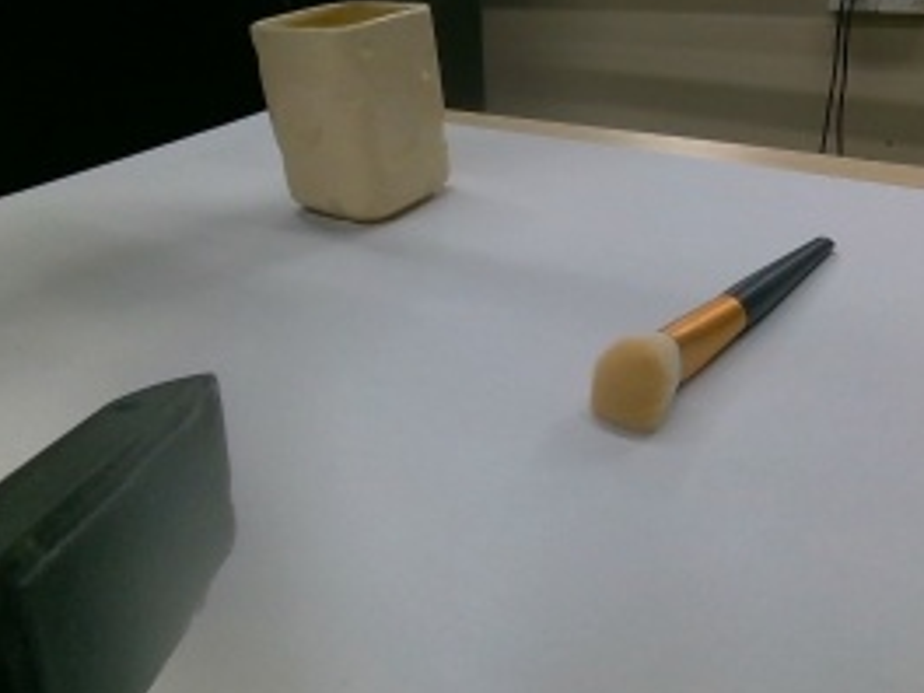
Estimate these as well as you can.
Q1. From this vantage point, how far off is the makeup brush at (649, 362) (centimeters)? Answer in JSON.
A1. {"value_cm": 25.6}

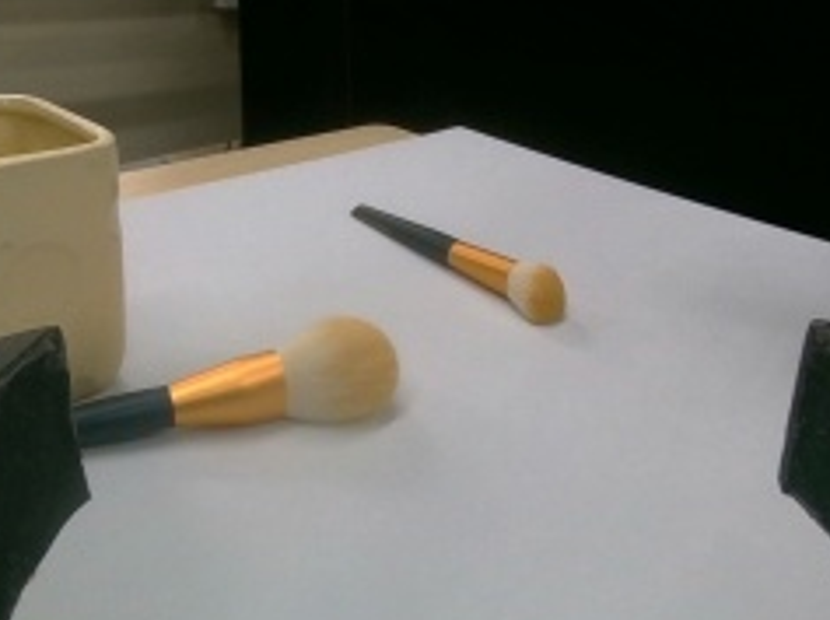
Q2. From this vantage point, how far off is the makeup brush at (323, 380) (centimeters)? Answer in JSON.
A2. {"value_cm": 30.6}

